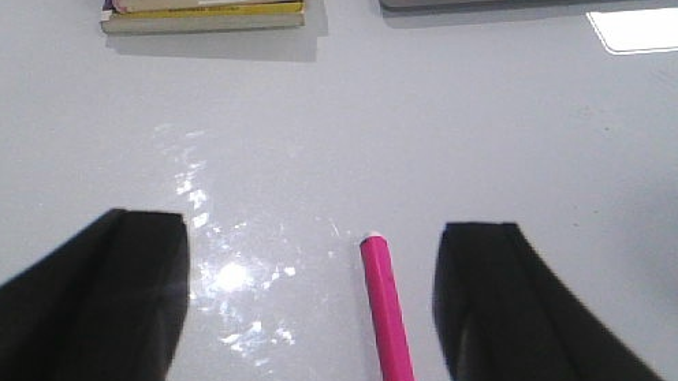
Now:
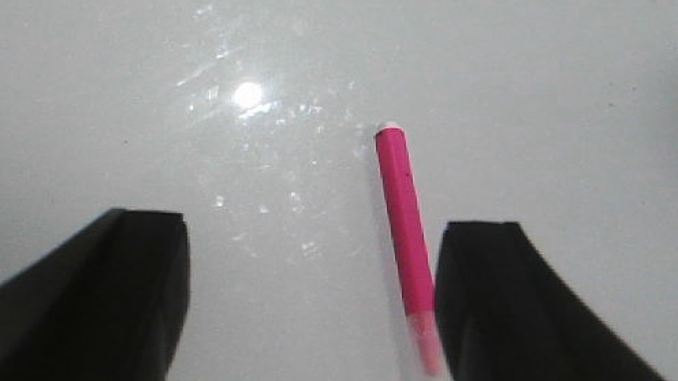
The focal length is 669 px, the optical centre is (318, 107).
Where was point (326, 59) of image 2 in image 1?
[315, 177]
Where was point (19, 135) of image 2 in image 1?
[25, 239]
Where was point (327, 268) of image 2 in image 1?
[312, 369]
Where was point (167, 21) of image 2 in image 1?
[173, 142]
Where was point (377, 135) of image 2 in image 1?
[362, 243]
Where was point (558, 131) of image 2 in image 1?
hidden
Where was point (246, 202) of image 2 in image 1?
[236, 304]
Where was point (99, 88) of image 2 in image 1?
[105, 198]
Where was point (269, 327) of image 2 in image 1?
out of view
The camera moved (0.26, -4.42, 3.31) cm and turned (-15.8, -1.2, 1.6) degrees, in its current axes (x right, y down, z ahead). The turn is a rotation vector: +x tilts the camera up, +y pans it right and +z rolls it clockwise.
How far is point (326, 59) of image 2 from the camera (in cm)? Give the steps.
Match in image 1: (315, 177)
Lens distortion: small
Without the rotation = (315, 177) rotated by (15.8, 1.2, -1.6) degrees = (329, -9)
Parallax in y = -9 - 59 = -68 px
Pixels from centre = -9 - 107 = -116 px
Depth = (focal length * move down - pixels from centre * move ahead) / parallax = (669 * (-4.42) - (-116) * 3.31) / (-68) = (-2956.98 - (-383.96)) / (-68) = -2573.02 / (-68) = 37.8 cm
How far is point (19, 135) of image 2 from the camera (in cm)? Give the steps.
Match in image 1: (25, 239)
Lens distortion: small
Without the rotation = (25, 239) rotated by (15.8, 1.2, -1.6) degrees = (48, 60)
Parallax in y = 60 - 135 = -75 px
Pixels from centre = 60 - 107 = -47 px
Depth = (focal length * move down - pixels from centre * move ahead) / parallax = (669 * (-4.42) - (-47) * 3.31) / (-75) = (-2956.98 - (-155.57)) / (-75) = -2801.41 / (-75) = 37.4 cm
